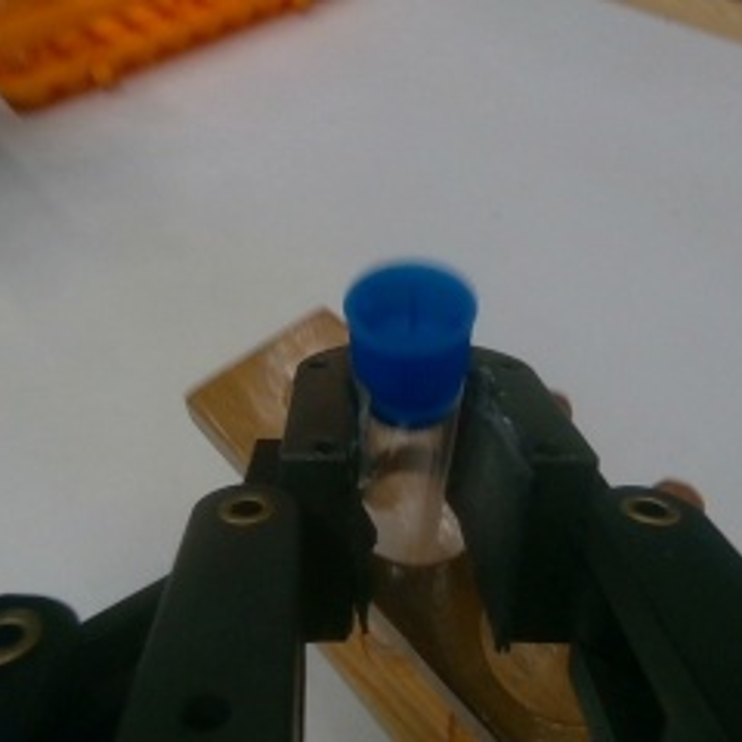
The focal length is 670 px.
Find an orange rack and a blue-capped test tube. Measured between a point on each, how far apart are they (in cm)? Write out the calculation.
Orange rack: pixel (51, 51), depth ~ 35.5 cm
Blue-capped test tube: pixel (409, 304), depth ~ 8.0 cm
Offset in the image plane ~ 23.0 cm
Depth offset = 35.5 - 8.0 = 27.5 cm
Straight-line distance = sqrt(offset in the image plane**2 + depth offset**2) = sqrt(23.0**2 + 27.5**2) = 35.9 cm
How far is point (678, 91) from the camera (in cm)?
33.7
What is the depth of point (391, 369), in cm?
7.8
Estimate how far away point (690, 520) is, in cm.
6.8
